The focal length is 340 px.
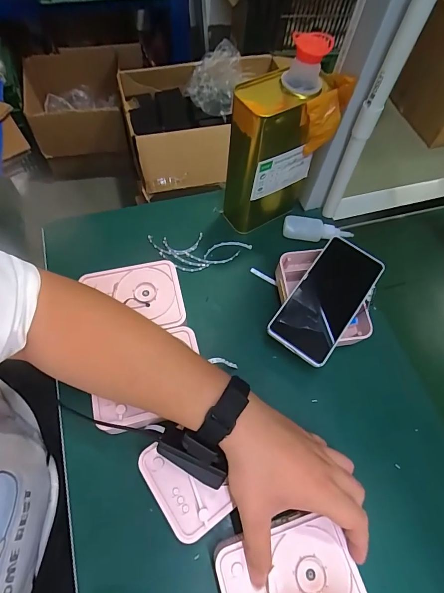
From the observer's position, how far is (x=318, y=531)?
33.2 centimetres

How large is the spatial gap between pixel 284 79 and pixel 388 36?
0.10 meters

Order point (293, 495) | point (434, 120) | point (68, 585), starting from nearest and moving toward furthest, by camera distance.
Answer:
point (293, 495) < point (68, 585) < point (434, 120)

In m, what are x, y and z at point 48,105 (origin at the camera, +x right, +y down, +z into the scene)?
(-0.681, -0.750, 1.354)

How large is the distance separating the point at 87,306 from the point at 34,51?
1.61 metres

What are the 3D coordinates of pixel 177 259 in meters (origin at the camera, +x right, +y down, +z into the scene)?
(-0.065, -0.053, 0.501)

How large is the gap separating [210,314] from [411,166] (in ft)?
5.83

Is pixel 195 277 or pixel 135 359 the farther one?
pixel 195 277

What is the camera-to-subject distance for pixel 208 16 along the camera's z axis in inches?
71.32

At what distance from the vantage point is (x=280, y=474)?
30.0 centimetres

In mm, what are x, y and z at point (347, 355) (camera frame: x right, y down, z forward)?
(171, 80, 470)

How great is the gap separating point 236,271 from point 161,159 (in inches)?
31.32

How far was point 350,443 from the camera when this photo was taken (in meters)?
0.47

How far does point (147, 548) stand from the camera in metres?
0.35

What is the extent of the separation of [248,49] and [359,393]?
1.38 m

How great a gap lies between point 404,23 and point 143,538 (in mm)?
561

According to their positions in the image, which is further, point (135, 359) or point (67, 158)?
point (67, 158)

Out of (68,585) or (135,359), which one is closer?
(135,359)

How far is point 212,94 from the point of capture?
1286 millimetres

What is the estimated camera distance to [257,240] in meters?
0.53

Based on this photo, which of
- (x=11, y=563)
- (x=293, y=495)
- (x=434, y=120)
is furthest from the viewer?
(x=434, y=120)

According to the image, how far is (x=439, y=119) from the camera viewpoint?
1.59m

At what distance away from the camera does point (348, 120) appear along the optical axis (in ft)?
1.35
